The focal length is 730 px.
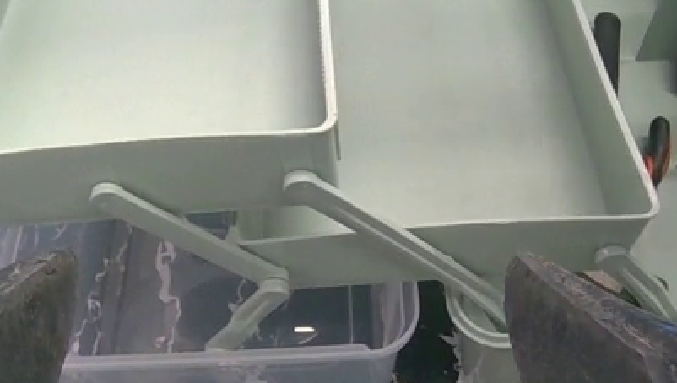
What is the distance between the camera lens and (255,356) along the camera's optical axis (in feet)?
1.102

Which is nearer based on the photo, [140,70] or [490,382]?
[140,70]

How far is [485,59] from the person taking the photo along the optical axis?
0.394 metres

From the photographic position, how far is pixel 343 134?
1.223 feet

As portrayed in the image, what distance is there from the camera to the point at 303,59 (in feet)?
1.004

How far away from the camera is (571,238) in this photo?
29.7cm

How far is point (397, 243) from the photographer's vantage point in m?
0.287

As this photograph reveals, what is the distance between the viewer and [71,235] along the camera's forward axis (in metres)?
0.502

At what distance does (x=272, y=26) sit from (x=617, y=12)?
36.0cm

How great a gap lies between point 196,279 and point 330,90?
26.2 cm

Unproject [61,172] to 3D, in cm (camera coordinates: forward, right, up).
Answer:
(25.3, -9.8, 0.7)

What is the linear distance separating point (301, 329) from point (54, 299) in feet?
1.056

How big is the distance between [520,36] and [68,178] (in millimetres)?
255

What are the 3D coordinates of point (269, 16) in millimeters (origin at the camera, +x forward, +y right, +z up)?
(333, -32, 80)

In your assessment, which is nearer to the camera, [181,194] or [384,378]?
[181,194]

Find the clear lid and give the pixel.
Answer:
[238, 351]

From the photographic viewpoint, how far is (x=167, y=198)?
0.265 metres
